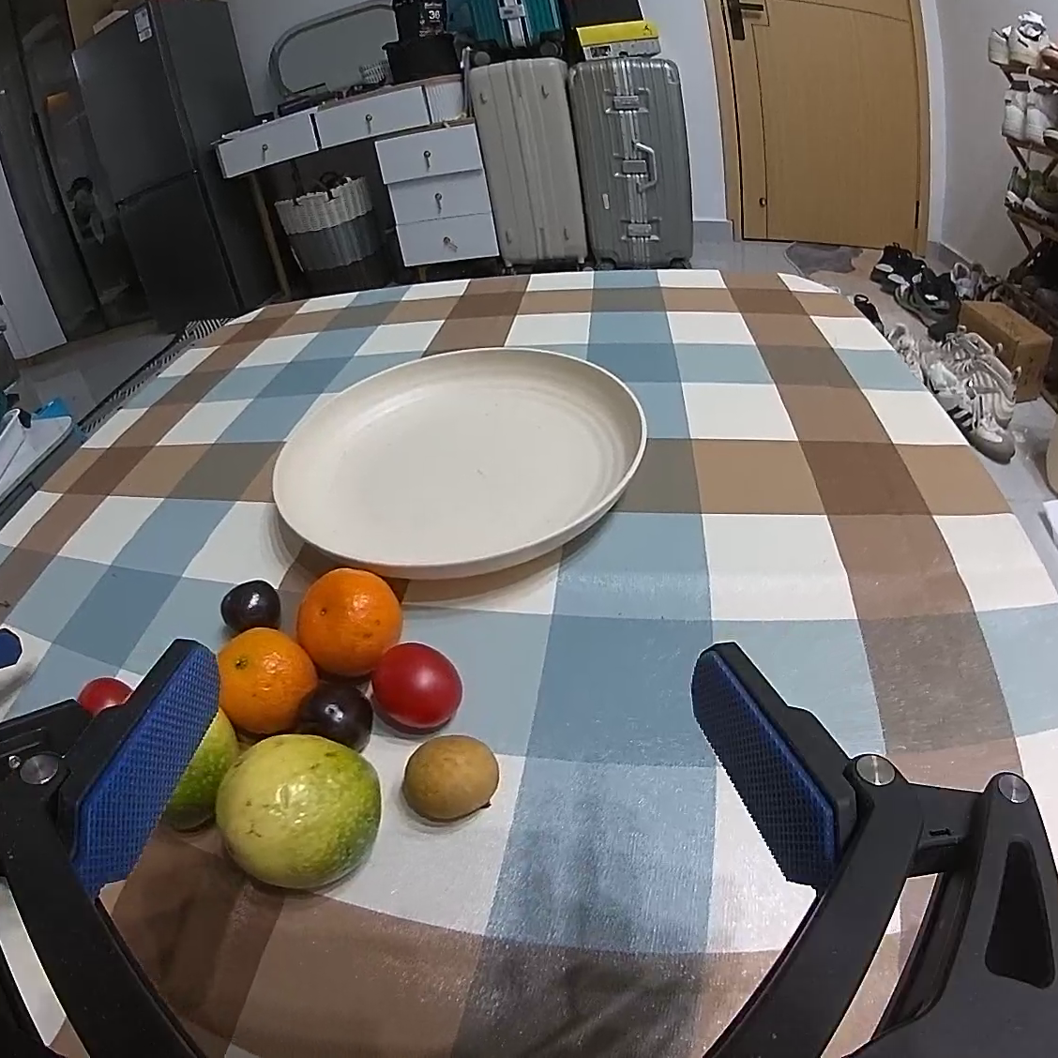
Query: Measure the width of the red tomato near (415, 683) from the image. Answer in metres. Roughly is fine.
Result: 0.03 meters.
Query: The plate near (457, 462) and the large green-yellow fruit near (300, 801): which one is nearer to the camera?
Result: The large green-yellow fruit.
